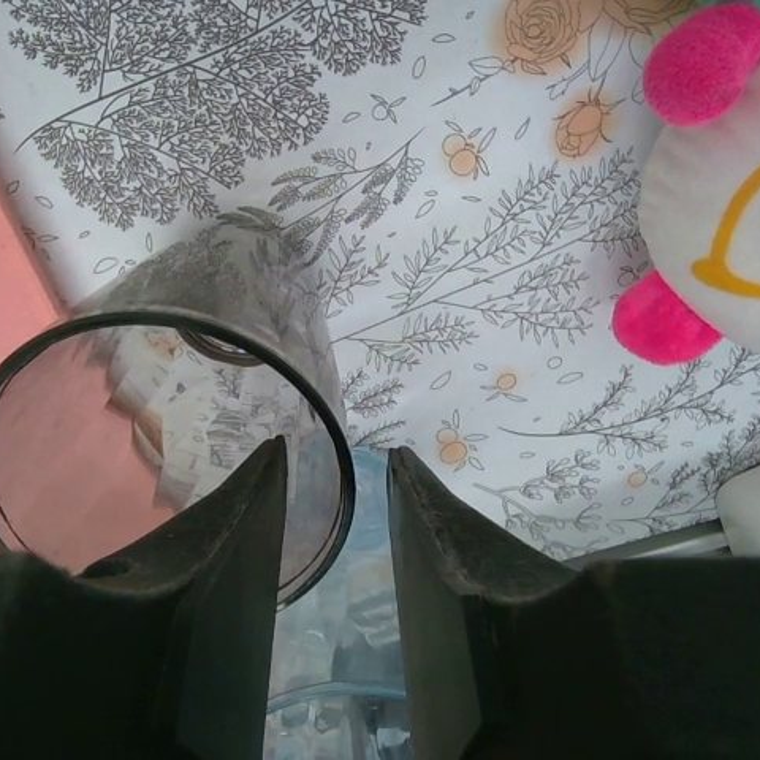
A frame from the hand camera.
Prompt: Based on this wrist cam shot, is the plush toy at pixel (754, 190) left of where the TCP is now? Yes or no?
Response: No

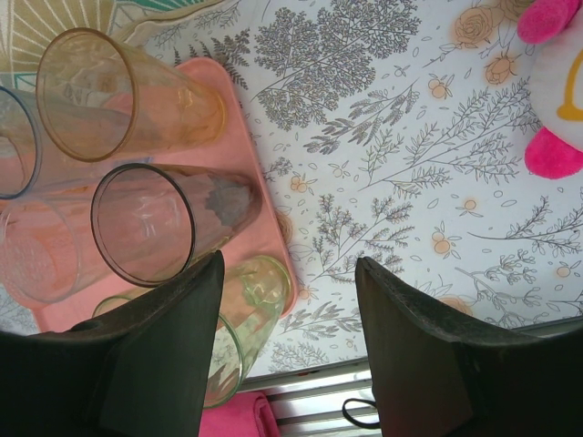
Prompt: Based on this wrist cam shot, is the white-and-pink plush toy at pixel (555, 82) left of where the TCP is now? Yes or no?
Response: No

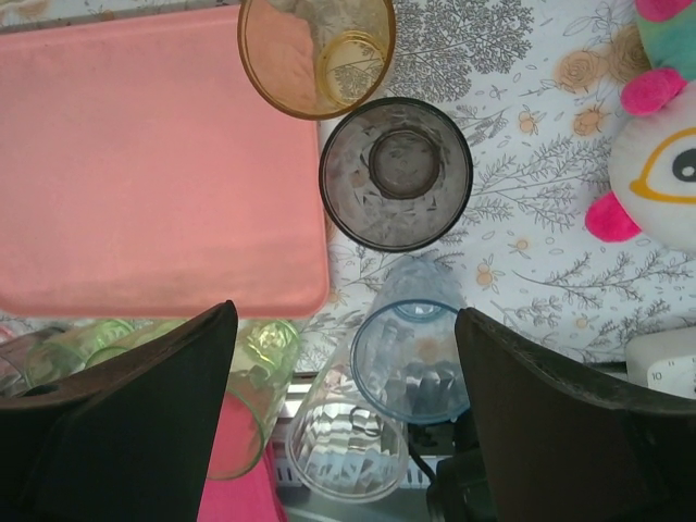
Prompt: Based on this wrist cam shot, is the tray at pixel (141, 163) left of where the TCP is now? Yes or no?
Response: Yes

